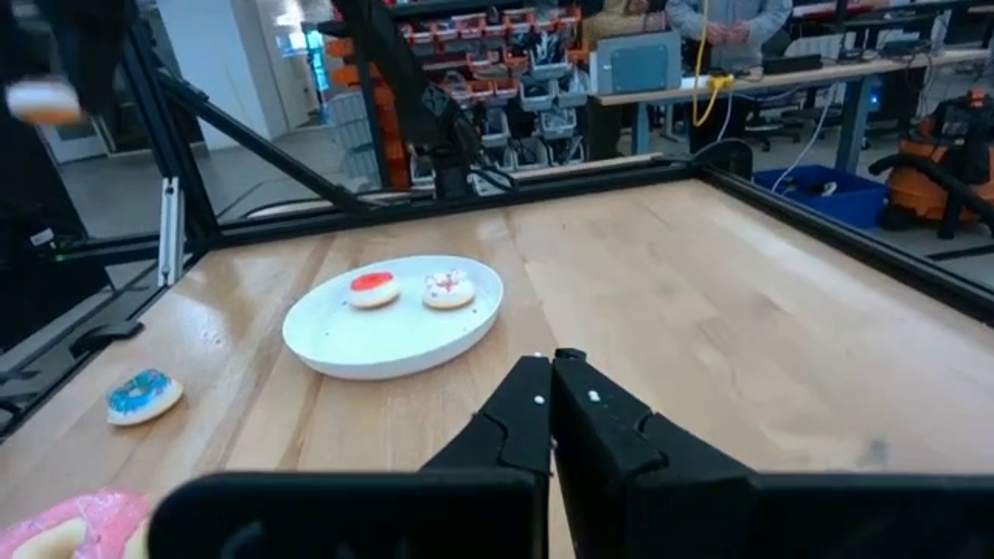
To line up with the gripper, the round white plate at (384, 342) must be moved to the right in this image.
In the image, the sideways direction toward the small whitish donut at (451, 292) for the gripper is left.
